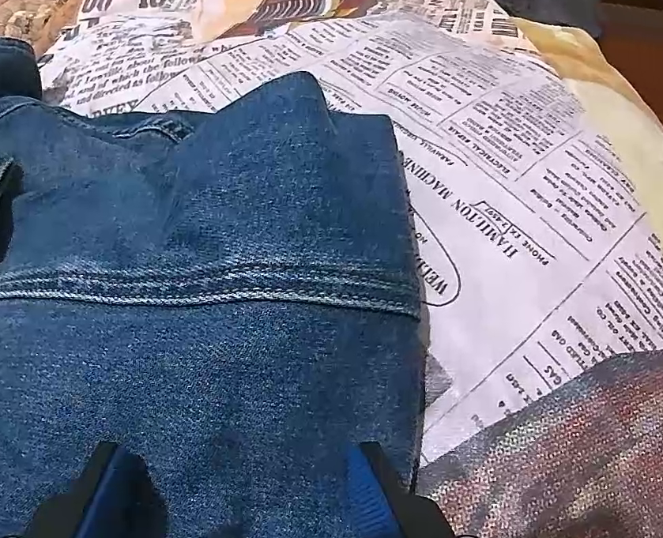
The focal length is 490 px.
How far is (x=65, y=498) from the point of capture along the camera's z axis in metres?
0.08

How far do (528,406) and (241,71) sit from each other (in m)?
0.22

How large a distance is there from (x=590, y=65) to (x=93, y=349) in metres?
0.32

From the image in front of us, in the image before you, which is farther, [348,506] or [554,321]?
[554,321]

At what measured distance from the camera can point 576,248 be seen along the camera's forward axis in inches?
6.41

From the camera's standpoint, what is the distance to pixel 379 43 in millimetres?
264

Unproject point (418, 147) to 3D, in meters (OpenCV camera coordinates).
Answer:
(0.039, -0.053, 0.205)

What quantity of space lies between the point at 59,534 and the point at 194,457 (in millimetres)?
45

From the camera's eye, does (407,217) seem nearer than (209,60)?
Yes

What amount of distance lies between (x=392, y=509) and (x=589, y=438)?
76 millimetres

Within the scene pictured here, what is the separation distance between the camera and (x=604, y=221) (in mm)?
168

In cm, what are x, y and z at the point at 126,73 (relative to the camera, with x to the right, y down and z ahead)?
(-12.0, -12.6, 26.8)

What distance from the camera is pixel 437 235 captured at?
6.98 inches

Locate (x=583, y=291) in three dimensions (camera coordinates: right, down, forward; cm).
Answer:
(8.8, 0.5, 15.3)

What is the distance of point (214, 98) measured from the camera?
24.6 centimetres

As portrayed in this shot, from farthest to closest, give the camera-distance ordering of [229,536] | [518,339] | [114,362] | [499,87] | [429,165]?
[499,87] → [429,165] → [518,339] → [114,362] → [229,536]

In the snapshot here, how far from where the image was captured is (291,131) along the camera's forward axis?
0.523 feet

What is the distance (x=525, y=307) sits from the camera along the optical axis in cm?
15.4

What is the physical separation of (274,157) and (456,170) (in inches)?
3.15

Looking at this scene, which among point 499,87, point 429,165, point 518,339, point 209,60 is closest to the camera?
point 518,339

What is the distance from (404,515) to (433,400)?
0.06 meters

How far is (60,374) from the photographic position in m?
0.12

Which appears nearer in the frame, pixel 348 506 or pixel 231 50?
pixel 348 506
